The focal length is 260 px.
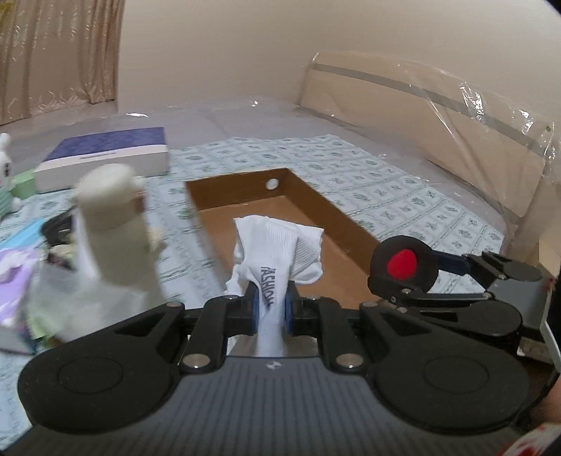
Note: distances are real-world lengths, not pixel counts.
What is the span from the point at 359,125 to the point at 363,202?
994 mm

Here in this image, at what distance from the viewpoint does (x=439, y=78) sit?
95.1 cm

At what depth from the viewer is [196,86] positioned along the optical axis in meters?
1.297

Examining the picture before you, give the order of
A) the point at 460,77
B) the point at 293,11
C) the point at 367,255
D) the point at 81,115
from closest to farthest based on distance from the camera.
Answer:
1. the point at 367,255
2. the point at 460,77
3. the point at 81,115
4. the point at 293,11

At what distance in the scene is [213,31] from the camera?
115.4cm

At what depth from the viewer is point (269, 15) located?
1253mm

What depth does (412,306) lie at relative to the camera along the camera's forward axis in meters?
0.154

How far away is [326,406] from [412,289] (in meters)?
0.166

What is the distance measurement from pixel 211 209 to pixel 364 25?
1.586 meters

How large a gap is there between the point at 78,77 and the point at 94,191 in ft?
6.764

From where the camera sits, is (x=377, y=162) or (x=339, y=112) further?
(x=339, y=112)

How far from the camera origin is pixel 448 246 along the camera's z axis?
1.683 ft

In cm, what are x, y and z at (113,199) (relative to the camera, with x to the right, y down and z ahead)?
(-13.0, -1.9, 18.2)

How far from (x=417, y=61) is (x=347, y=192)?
104.5cm

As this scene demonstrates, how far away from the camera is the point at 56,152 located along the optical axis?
20.12 inches

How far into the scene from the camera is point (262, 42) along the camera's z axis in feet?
4.429

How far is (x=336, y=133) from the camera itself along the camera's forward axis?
3.833ft

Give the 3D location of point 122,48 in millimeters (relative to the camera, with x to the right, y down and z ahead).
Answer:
(-766, -880, 938)

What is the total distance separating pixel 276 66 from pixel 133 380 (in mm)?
1799

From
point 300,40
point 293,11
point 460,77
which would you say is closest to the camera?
point 460,77

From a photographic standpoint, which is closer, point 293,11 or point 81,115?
point 81,115

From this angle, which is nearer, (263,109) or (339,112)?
(263,109)

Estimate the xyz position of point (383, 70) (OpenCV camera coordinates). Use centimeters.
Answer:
(61.9, -85.9, 120.3)
